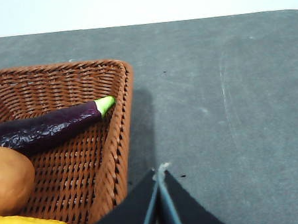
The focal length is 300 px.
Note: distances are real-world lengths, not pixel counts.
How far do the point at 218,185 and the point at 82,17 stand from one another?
0.554 m

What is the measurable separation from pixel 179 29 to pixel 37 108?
1.298 feet

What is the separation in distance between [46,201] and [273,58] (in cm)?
40.9

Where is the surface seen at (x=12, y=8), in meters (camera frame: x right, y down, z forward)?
(-0.300, -0.229, 0.683)

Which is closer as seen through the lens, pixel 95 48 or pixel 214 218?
pixel 214 218

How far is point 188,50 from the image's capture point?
1.837 ft

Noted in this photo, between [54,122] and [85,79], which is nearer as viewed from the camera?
[54,122]

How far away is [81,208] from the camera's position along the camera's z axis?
0.258m

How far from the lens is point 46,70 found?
370 millimetres

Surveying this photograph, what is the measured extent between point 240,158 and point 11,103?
0.280 metres

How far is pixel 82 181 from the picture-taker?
0.285 meters

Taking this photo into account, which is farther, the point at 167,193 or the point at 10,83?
the point at 10,83

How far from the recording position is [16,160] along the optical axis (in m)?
0.240

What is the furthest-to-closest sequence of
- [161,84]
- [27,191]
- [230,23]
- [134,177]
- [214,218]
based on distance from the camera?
1. [230,23]
2. [161,84]
3. [134,177]
4. [27,191]
5. [214,218]

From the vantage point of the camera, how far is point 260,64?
0.478 metres

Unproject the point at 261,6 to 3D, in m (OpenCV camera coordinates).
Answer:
(0.263, -0.247, 0.694)

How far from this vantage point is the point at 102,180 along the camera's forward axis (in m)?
0.230

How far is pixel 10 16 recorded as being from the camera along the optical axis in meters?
0.692

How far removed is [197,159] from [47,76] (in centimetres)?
20.7

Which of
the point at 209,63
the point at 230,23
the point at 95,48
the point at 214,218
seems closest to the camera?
the point at 214,218

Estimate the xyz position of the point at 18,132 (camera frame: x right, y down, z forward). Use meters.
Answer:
(-0.127, 0.020, 0.297)

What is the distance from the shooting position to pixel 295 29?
1.976 feet

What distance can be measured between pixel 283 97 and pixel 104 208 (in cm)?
29.7
